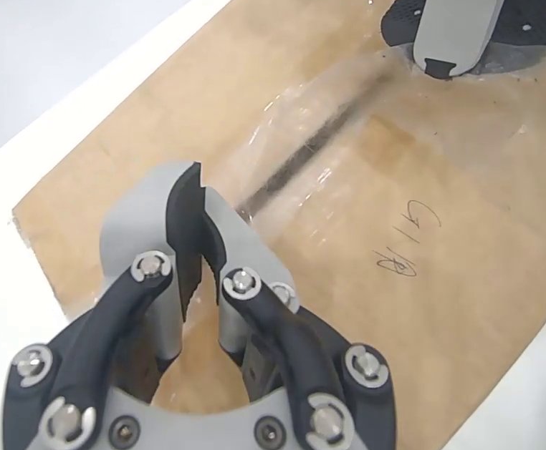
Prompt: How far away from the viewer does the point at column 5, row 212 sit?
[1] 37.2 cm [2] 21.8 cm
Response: [1] 37.2 cm

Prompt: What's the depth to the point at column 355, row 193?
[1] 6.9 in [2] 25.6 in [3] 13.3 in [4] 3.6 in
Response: [1] 6.9 in

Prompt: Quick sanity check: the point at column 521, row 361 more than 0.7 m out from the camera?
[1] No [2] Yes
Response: [1] No

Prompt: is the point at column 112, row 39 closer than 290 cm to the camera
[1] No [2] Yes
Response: [2] Yes

